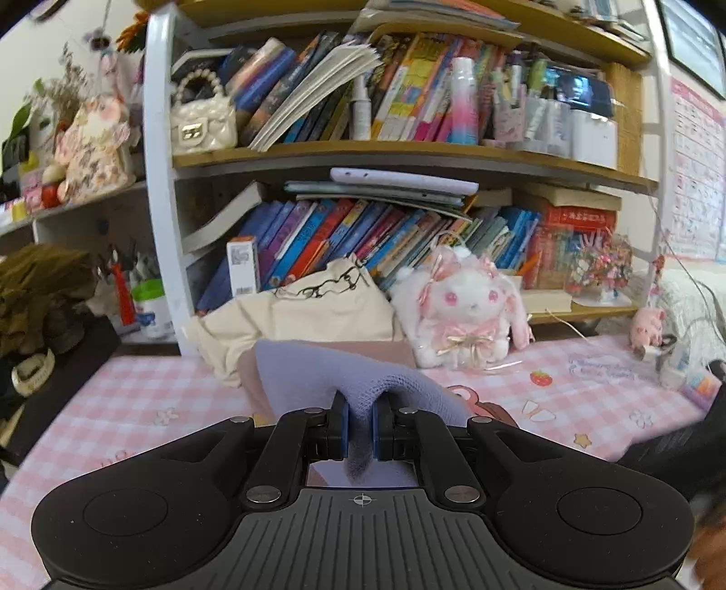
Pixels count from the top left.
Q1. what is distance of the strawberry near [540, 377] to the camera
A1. 45.5 cm

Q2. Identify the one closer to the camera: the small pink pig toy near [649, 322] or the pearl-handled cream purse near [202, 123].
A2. the pearl-handled cream purse

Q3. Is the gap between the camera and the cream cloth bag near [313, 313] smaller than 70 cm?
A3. yes

